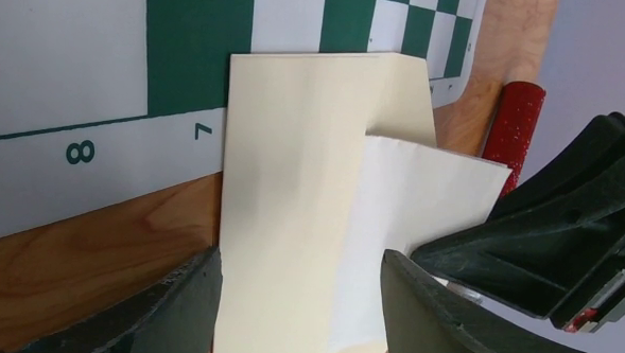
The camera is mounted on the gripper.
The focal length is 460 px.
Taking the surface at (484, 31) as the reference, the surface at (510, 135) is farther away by 3.8 inches.
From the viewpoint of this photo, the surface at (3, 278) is 3.7 inches away.
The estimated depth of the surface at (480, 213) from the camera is 9.4 inches.
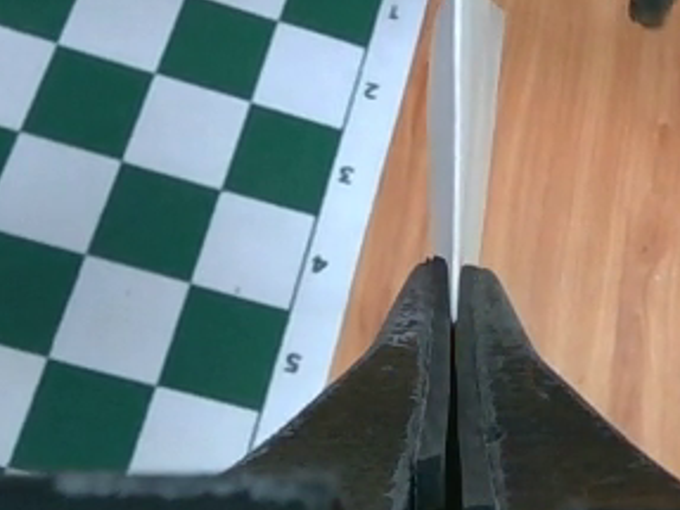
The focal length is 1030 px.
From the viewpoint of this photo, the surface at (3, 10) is 15.4 inches away.
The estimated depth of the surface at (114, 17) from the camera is 15.7 inches.
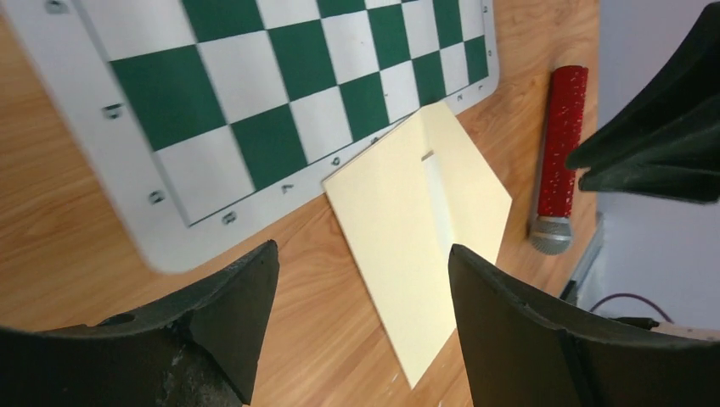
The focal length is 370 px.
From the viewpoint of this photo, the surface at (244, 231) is 7.5 inches away.
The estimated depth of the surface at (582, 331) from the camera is 2.7 inches.
